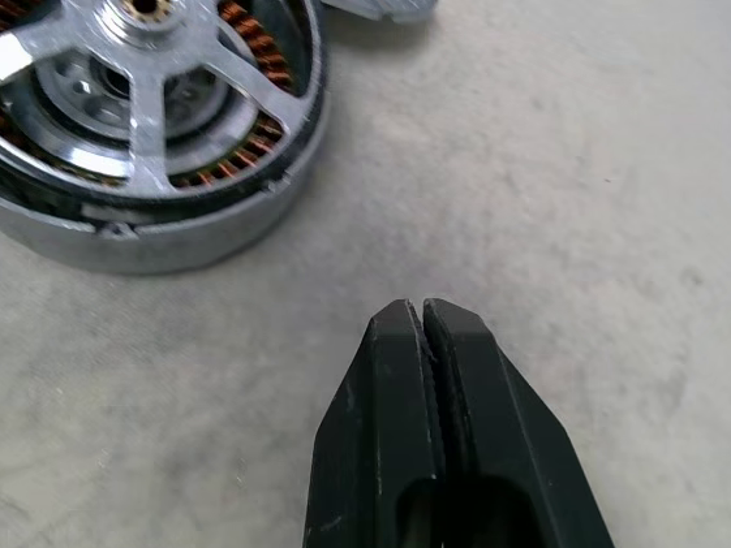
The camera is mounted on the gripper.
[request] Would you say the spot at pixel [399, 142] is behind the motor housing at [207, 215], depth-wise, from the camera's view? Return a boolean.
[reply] true
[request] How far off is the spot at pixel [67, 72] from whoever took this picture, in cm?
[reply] It's about 10 centimeters away.
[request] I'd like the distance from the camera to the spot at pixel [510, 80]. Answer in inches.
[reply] 7 inches from the camera.
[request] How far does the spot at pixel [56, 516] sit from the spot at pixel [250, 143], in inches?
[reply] About 3 inches, straight-line.
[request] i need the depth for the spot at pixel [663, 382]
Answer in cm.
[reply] It's 15 centimeters away.
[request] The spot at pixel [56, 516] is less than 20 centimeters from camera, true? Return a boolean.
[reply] true
